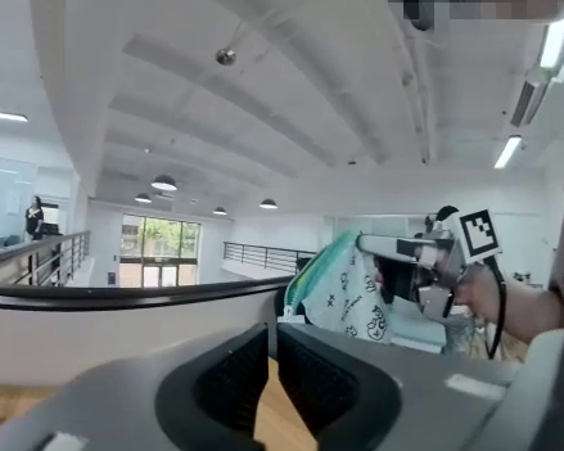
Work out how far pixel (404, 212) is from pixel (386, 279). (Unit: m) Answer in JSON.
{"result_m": 5.42}

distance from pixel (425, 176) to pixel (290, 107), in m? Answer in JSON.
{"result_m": 3.79}

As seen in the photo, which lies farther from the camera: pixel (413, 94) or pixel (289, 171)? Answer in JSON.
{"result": "pixel (289, 171)"}

